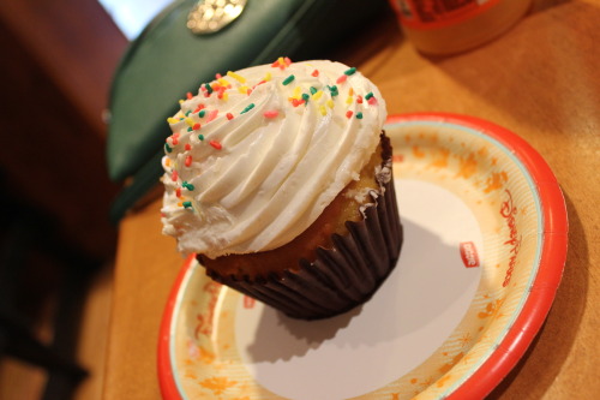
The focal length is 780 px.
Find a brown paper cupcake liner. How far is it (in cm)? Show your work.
Location: (339, 262)
Edges: (276, 308), (399, 216)
Apparent size = sqrt((399 - 276)^2 + (308 - 216)^2) = 154 px
True size: about 5.5 cm
Distance = focal length * true size / apparent size = 780 * 5.5 / 154 = 27.9 cm
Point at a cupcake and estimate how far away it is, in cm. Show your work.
Location: (285, 185)
Edges: (229, 72), (347, 310)
Apparent size = sqrt((347 - 229)^2 + (310 - 72)^2) = 266 px
True size: about 9.1 cm
Distance = focal length * true size / apparent size = 780 * 9.1 / 266 = 26.7 cm
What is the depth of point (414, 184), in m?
0.325
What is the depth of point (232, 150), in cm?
26.5
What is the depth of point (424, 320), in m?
0.277
